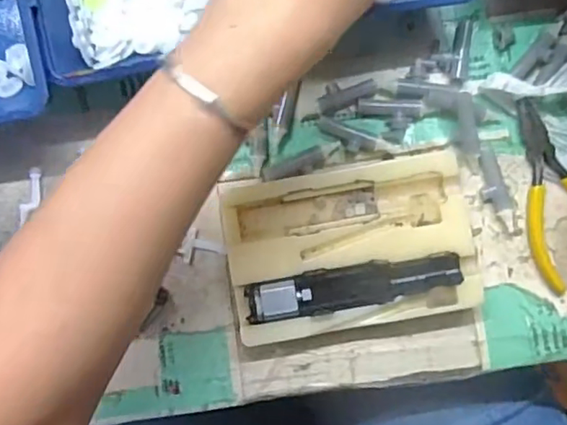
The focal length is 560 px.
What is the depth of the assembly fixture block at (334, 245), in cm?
32.2
